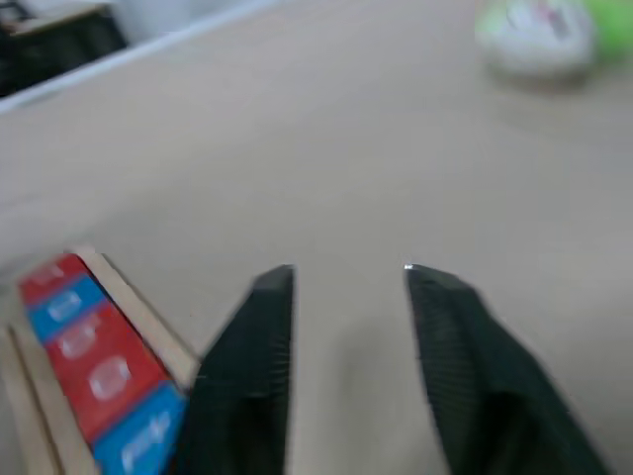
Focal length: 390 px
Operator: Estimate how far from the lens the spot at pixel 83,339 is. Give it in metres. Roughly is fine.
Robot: 0.16 m
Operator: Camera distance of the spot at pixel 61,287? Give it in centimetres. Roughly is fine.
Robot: 19 cm
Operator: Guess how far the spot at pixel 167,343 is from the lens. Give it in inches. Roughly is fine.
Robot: 6 in
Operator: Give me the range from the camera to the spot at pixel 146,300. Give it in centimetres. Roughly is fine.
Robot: 19 cm
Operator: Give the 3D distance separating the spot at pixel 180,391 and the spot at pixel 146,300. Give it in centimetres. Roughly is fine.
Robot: 7 cm
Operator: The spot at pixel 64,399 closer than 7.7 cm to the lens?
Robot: no
